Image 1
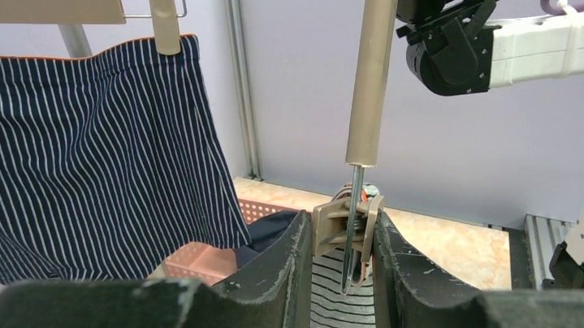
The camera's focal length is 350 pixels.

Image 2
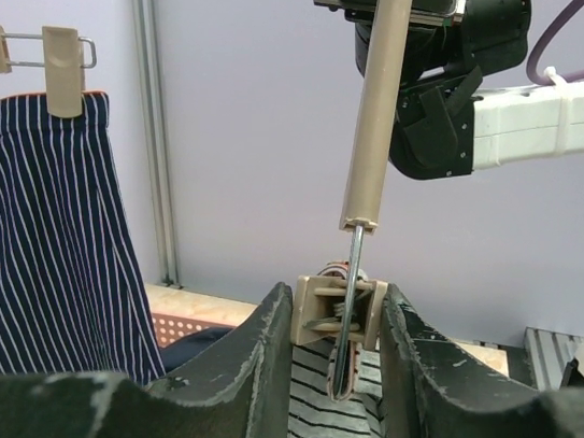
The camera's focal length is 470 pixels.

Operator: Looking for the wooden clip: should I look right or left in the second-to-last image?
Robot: left
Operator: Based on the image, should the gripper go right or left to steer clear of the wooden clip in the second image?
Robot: right
